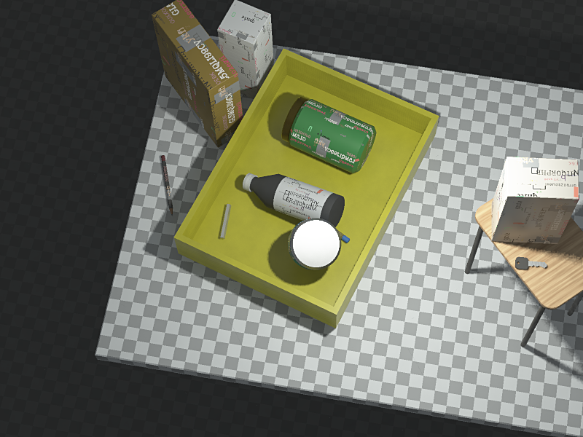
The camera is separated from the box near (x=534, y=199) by 1.76 m.
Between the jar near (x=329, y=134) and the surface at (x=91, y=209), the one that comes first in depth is the jar near (x=329, y=134).
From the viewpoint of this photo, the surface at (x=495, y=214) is 1.88 m away.
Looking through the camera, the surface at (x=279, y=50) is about 2.32 m away.
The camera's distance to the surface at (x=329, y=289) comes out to 2.14 m.
